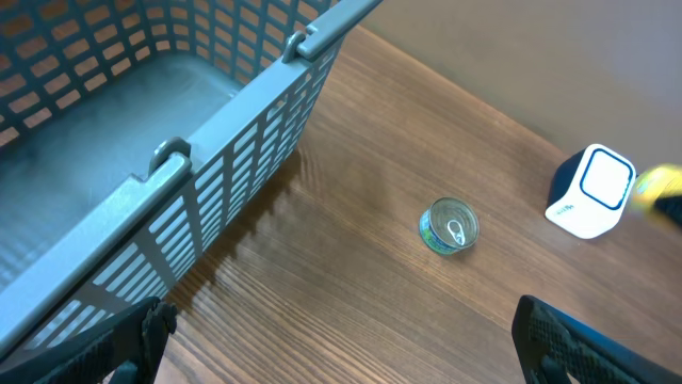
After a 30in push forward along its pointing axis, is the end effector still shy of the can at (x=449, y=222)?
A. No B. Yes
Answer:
A
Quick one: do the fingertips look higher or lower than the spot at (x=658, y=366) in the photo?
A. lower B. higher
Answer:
B
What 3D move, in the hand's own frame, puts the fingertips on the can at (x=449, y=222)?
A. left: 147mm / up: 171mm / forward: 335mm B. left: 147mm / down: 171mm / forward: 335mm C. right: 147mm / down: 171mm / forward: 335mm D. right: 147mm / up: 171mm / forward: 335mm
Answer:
C
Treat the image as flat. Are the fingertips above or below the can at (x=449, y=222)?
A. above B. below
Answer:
B
